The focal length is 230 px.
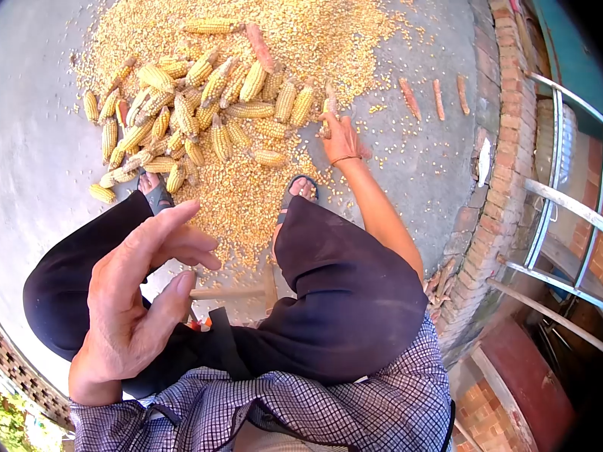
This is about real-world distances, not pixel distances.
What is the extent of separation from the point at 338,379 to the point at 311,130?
0.532 metres

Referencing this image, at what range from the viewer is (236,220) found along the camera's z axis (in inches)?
24.43

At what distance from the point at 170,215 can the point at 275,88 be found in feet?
1.500

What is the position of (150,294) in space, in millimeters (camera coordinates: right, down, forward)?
(-537, 251, 683)

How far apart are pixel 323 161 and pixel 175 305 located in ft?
1.783

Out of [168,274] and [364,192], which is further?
[168,274]

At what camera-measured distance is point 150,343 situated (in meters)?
0.107

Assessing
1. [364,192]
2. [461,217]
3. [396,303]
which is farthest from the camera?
[461,217]

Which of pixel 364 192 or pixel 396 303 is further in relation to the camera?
pixel 364 192

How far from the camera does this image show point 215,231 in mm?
621

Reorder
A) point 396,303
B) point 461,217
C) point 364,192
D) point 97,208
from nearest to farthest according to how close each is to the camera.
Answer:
point 396,303
point 364,192
point 97,208
point 461,217

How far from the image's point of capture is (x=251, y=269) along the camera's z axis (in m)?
0.699

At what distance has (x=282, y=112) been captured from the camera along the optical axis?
496mm

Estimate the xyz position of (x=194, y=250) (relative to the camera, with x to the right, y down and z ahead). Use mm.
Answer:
(-76, 18, 153)

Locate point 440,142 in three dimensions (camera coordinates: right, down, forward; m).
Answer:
(0.468, -0.271, 0.637)

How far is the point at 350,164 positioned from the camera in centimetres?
44.3

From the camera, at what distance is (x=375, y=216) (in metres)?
0.397

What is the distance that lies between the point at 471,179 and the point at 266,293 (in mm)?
855

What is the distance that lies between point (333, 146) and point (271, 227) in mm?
294

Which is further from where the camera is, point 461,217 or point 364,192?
point 461,217

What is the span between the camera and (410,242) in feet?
1.157

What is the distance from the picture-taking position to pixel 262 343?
329 millimetres

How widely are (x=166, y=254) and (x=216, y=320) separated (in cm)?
26.4
